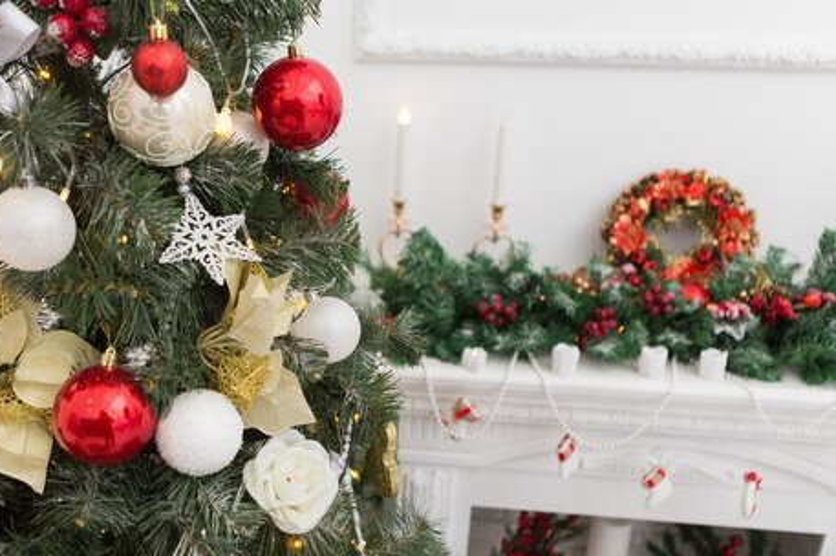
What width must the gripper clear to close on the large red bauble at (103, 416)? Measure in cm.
7.9 centimeters

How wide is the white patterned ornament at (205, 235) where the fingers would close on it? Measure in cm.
7.5 centimeters

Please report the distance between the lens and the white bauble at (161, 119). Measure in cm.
77.2 centimeters

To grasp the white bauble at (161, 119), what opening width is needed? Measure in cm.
8.1 centimeters

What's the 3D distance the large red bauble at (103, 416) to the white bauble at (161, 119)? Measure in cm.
22.8 centimeters

